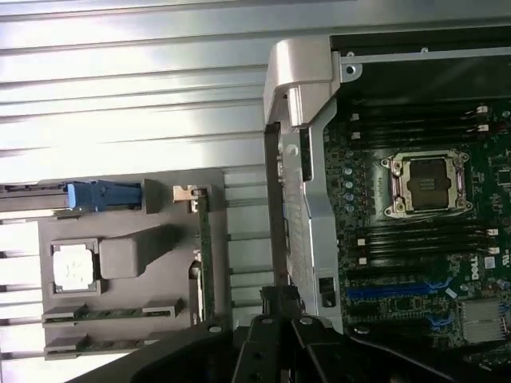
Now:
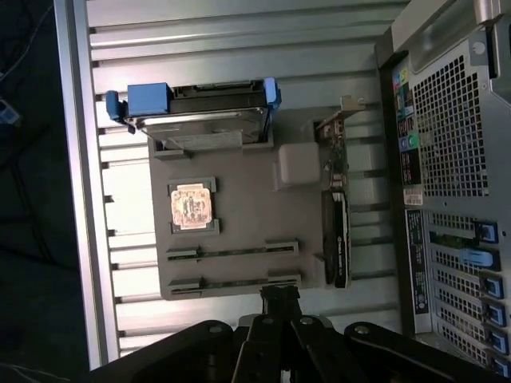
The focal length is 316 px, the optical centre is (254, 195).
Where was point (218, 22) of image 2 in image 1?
[110, 81]
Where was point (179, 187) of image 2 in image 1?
[62, 247]
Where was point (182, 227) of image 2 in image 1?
[64, 288]
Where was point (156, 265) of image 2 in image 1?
[43, 321]
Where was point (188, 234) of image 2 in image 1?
[69, 295]
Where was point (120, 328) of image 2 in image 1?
[6, 382]
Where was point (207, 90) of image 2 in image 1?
[16, 190]
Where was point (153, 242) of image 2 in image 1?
[41, 299]
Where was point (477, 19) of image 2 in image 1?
[291, 122]
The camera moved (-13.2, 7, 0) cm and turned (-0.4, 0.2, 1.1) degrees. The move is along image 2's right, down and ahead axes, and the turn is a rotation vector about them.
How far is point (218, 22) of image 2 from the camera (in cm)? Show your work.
Same point in image 1: (110, 81)
Lens distortion: small
Corrected for the turn = (110, 81) rotated by (0.4, -0.2, -1.1) degrees = (106, 81)
Parallax in x = 106 − 218 = -112 px
Pixels from centre = 106 − 254 = -148 px
Depth = (focal length × move right − pixels from centre × move ahead) / parallax = (316 × (-13.2) − (-148) × 0) / (-112) = (-4171.2 − 0) / (-112) = -4171.2 / (-112) = 37.2 cm
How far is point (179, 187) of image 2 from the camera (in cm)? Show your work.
Same point in image 1: (62, 247)
Lens distortion: small
Corrected for the turn = (62, 247) rotated by (0.4, -0.2, -1.1) degrees = (62, 249)
Parallax in x = 62 − 179 = -117 px
Pixels from centre = 62 − 254 = -192 px
Depth = (focal length × move right − pixels from centre × move ahead) / parallax = (316 × (-13.2) − (-192) × 0) / (-117) = (-4171.2 − 0) / (-117) = -4171.2 / (-117) = 35.7 cm
